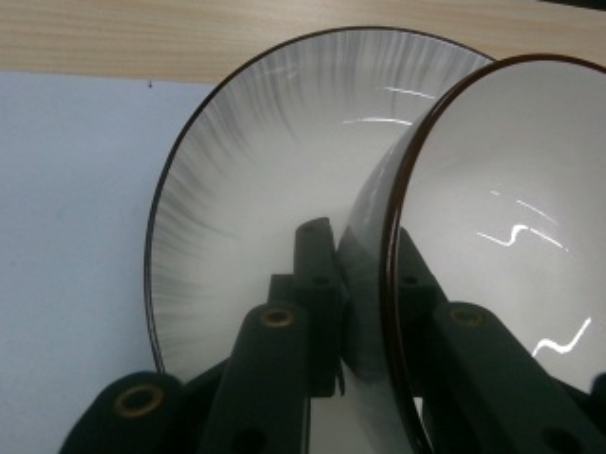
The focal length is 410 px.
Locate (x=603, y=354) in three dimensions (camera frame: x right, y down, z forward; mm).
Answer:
(79, 34, 107)

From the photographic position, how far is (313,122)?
0.151 metres

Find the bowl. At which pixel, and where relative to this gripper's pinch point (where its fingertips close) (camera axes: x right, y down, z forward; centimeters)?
(561, 235), offset (6.6, -0.5, 0.7)

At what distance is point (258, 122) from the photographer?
13.8 cm

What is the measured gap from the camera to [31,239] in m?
0.124

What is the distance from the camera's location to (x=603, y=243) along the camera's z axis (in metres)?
0.110

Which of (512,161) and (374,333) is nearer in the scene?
(374,333)

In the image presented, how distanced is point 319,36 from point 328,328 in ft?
0.349

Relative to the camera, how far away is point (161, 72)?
18.3 centimetres

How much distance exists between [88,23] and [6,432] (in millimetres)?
162

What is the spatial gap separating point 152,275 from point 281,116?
0.074m

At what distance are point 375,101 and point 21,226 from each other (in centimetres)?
12.9

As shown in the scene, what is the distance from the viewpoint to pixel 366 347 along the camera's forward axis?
73 millimetres

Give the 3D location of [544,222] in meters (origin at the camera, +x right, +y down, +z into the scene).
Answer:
(0.073, -0.001, 0.123)

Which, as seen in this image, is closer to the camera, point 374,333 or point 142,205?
point 374,333

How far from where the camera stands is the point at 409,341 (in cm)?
7.3

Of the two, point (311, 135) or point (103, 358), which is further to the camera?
point (311, 135)

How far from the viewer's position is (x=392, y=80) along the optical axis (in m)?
0.159
